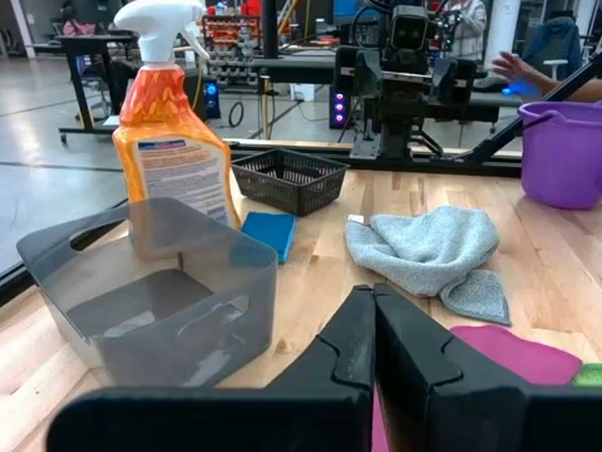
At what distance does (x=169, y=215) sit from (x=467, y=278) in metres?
0.312

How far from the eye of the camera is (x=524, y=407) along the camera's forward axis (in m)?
0.034

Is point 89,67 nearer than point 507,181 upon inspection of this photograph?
No

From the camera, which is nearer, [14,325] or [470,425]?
[470,425]

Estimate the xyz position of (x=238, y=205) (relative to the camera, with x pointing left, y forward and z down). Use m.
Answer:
(0.090, 0.608, -0.030)

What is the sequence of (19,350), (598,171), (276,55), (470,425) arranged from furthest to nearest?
(276,55), (598,171), (19,350), (470,425)

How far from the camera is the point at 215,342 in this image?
0.292m

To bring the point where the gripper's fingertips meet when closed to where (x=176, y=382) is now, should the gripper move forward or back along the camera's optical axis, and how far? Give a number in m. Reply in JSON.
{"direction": "forward", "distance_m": 0.173}

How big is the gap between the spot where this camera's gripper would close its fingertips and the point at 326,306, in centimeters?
28.8

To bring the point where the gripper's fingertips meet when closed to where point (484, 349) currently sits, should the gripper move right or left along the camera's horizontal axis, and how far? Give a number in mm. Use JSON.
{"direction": "right", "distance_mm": 132}

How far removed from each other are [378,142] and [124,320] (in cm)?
59.9

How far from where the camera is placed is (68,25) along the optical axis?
399.6 centimetres

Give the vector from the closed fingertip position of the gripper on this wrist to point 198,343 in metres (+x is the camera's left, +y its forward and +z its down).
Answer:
(0.088, 0.173, 0.059)

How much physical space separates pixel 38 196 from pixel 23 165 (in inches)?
31.75

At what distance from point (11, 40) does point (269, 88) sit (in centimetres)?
614.4

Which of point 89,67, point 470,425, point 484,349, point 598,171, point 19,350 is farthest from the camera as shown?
point 89,67

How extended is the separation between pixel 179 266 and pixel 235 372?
17.1 cm

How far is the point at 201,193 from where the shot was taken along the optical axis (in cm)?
47.3

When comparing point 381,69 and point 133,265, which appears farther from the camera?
point 381,69

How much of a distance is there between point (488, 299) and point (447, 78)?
304 millimetres

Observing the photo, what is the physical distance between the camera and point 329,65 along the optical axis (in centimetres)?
120.0

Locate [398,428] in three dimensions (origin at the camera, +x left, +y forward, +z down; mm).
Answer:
(-19, 76, 39)

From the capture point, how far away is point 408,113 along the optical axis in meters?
0.688

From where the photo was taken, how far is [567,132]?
1.670 feet

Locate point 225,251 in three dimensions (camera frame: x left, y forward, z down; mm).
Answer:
(68, 376, 23)

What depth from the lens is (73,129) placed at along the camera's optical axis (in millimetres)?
4250

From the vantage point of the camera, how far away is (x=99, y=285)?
1.350ft
